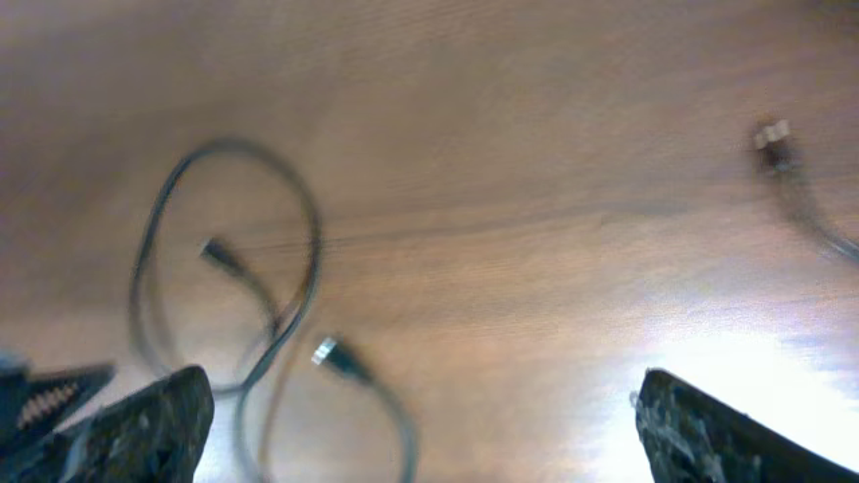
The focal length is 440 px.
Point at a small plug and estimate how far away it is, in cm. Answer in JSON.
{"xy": [332, 356], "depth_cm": 37.2}
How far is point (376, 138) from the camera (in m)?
0.366
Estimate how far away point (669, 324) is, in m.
0.323
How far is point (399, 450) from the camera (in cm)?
36.1
